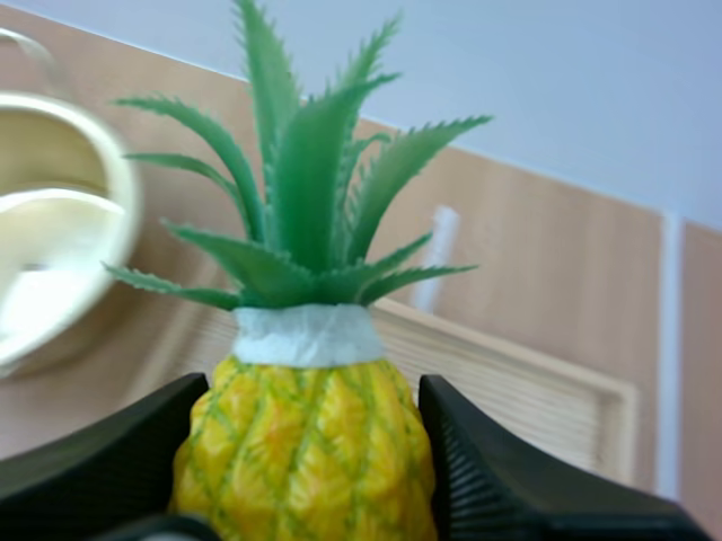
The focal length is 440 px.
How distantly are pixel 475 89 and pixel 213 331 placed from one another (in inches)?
9.19

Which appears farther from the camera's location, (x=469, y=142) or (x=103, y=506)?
(x=469, y=142)

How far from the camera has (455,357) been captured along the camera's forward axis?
270 millimetres

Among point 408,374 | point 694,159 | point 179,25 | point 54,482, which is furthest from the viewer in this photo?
point 179,25

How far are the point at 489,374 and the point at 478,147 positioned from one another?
17.8 centimetres

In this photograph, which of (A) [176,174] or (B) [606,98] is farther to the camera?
(A) [176,174]

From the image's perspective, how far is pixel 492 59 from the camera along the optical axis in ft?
0.917

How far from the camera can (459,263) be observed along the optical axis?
0.311 metres

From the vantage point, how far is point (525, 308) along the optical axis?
11.79 inches

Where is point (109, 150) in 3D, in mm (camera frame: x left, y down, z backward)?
(142, -70, -242)

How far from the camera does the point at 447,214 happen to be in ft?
1.073

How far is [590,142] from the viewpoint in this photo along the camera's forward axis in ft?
0.997

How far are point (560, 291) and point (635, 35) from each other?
0.524 feet

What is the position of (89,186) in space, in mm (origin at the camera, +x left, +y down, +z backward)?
(170, -55, -269)

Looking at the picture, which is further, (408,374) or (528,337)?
(528,337)

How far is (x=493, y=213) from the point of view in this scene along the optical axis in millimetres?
331

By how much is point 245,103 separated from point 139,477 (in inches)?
13.09

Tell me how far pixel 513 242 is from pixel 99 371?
28.7cm

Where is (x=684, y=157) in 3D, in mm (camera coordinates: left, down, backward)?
(-215, -79, -290)

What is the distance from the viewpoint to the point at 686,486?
0.257m

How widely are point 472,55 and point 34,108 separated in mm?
264

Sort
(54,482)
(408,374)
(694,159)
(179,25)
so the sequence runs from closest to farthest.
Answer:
(54,482)
(408,374)
(694,159)
(179,25)

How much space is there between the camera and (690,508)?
0.828ft
